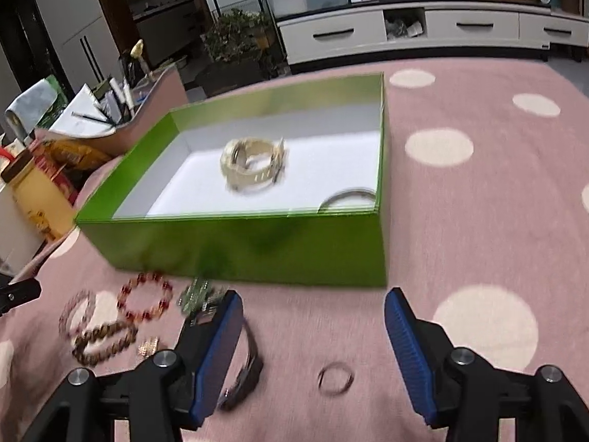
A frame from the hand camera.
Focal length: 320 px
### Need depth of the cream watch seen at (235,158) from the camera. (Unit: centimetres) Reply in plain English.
Along the camera's viewing axis, the cream watch seen at (235,158) is 32.0 cm out.

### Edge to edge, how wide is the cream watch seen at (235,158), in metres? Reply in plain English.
A gripper closing on the cream watch seen at (235,158) needs an opening of about 0.067 m.

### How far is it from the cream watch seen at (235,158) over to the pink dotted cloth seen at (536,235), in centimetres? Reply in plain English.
The Euclidean distance from the cream watch seen at (235,158) to the pink dotted cloth seen at (536,235) measures 29.0 cm.

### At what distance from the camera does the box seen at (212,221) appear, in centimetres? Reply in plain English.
The box seen at (212,221) sits 18.8 cm from the camera.

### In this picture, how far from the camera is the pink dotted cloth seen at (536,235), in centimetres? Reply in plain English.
The range from the camera to the pink dotted cloth seen at (536,235) is 20.5 cm.

